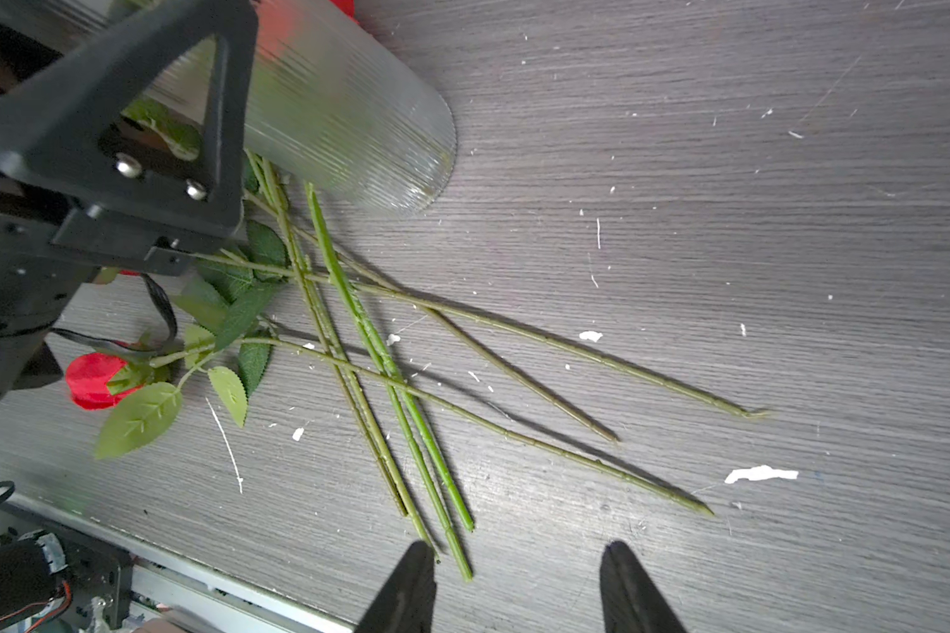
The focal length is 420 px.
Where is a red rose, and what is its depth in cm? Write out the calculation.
Pixel: (90, 371)
Opposite edges: (71, 394), (120, 369)
Span in the image = √((120 - 71)² + (394 - 369)²) = 55 px
True span ≈ 4.1 cm
Distance from the camera = focal length × true span / span in the image = 420 × 4.1 / 55 = 31.3 cm
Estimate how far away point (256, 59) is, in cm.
15.8
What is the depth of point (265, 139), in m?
0.185
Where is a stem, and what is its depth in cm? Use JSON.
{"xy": [591, 464], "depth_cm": 24.2}
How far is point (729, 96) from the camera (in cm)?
23.1
